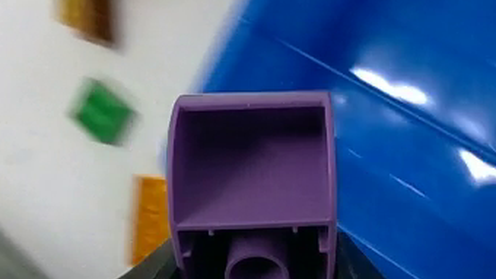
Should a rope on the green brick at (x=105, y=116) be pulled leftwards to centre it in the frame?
No.

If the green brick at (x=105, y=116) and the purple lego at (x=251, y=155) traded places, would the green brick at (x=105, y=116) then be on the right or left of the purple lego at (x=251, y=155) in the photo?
Right.

